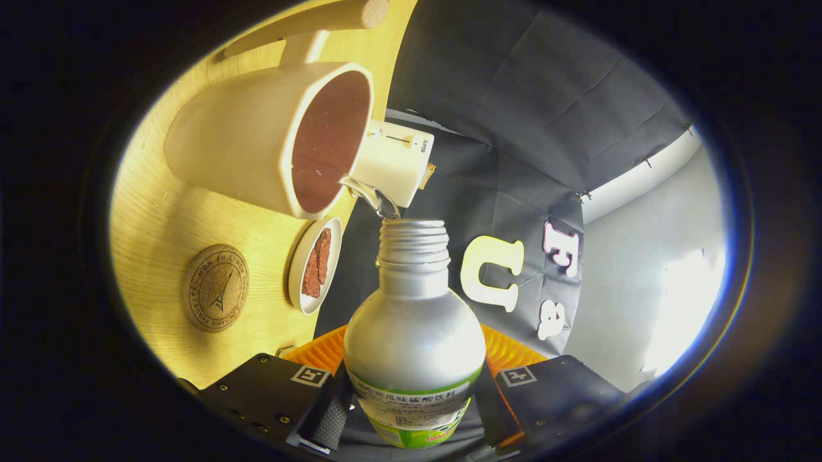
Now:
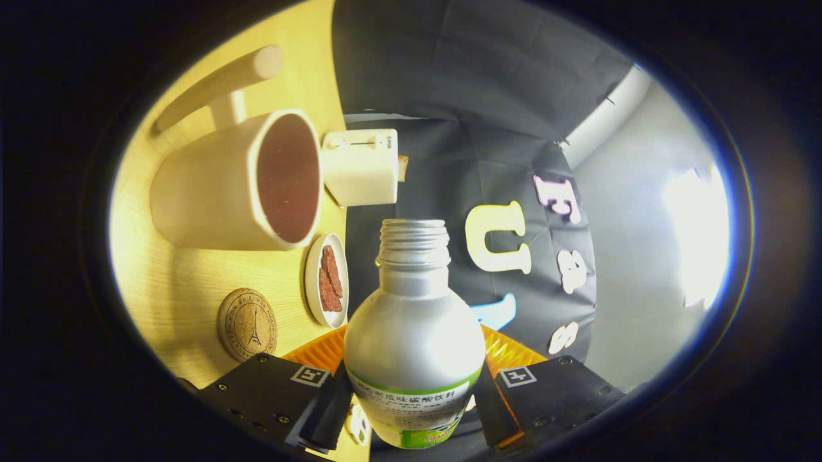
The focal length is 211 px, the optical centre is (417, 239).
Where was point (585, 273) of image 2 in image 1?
[562, 325]
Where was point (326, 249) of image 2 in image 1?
[325, 231]
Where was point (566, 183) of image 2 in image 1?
[574, 237]
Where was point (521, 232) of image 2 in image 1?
[516, 272]
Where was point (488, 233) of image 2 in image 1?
[484, 265]
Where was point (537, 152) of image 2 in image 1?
[557, 199]
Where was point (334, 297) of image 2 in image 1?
[316, 282]
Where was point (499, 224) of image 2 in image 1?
[498, 258]
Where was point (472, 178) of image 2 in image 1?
[486, 207]
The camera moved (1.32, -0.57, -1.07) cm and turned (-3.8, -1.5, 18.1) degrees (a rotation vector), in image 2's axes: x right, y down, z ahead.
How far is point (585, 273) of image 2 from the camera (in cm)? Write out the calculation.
Match in image 1: (562, 325)
Lens distortion: too large to triangulate
Depth by eye ≈ 87.7 cm
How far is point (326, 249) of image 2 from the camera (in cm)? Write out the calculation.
Match in image 1: (325, 231)
Lens distortion: small
Without the rotation = (325, 231) rotated by (3.8, 1.5, -18.1) degrees = (331, 245)
Shift in x = 331 − 326 = 5 px, too small to triangulate
Depth by eye ≈ 34.7 cm
